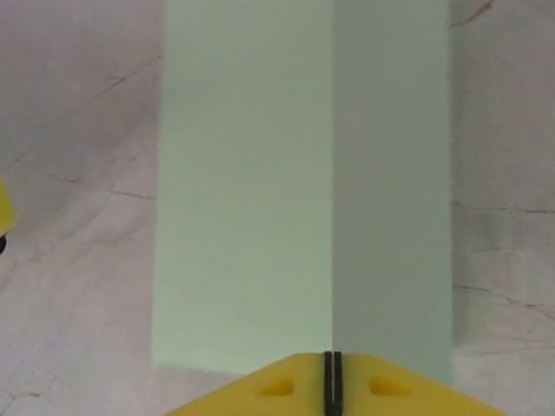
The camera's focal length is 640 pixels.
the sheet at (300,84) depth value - 18.3 cm
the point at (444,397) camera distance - 7.6 cm
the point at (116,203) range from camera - 22.5 cm
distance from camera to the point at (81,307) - 22.9 cm
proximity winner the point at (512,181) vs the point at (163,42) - the point at (512,181)
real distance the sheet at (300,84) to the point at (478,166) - 5.6 cm
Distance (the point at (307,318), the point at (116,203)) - 8.5 cm
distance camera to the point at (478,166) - 17.5 cm
